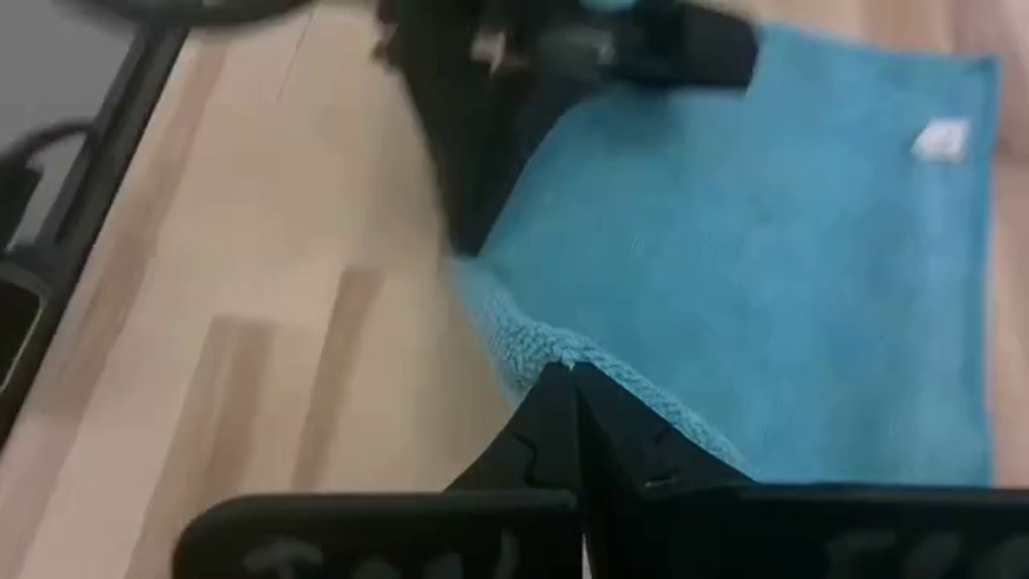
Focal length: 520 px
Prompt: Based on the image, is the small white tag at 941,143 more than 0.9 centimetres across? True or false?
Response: True

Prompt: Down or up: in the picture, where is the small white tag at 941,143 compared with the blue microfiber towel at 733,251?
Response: up

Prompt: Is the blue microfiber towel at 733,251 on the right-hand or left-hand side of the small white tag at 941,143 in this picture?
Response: left

